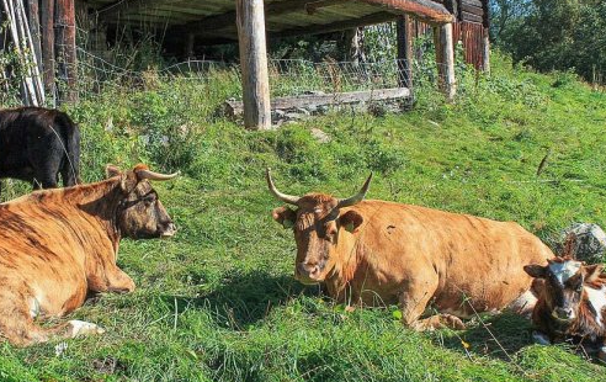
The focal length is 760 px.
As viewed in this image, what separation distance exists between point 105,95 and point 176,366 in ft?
22.0

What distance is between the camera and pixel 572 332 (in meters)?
4.93

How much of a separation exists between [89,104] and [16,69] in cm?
94

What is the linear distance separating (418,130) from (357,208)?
26.6 feet

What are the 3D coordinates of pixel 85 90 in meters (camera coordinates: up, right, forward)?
(1.32, -2.87, 9.84)

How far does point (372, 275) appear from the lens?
213 inches

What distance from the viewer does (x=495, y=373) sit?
13.8 feet

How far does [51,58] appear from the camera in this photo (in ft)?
30.7

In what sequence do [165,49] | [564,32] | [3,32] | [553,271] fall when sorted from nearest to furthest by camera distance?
1. [553,271]
2. [3,32]
3. [165,49]
4. [564,32]

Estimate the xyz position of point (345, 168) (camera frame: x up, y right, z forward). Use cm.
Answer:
(30, 56, 1007)

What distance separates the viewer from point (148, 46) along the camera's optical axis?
14425mm

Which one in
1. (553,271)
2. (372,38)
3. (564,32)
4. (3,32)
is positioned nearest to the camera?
(553,271)

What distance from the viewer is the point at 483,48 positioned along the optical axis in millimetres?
25042

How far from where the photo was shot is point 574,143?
1367 centimetres

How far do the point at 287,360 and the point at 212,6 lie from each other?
38.4 feet

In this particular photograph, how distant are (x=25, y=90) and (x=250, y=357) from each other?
6.23m

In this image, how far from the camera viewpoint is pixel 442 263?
576cm

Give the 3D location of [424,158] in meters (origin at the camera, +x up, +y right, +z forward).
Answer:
(0.50, 1.83, 11.58)

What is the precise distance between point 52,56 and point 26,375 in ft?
21.7

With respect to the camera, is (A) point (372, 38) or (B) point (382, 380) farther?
(A) point (372, 38)

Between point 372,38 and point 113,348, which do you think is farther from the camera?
point 372,38

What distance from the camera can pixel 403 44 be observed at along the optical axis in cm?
1684

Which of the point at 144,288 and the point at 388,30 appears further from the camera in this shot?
the point at 388,30
